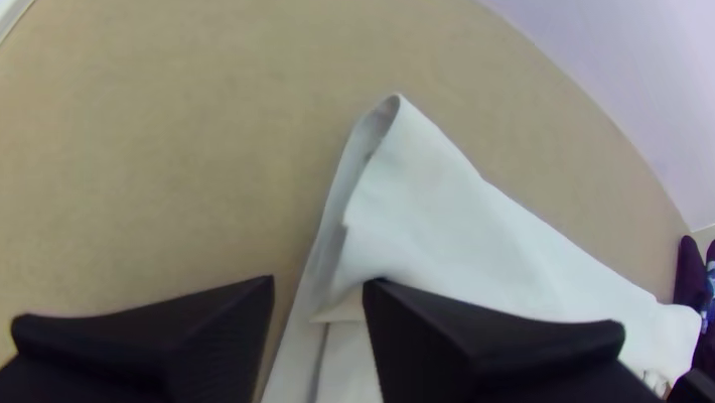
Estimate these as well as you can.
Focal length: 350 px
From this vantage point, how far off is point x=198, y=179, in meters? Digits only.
0.137
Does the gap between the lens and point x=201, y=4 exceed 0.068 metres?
Yes.
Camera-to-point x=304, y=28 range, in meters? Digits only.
0.183
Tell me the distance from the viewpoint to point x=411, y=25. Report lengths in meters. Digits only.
0.224
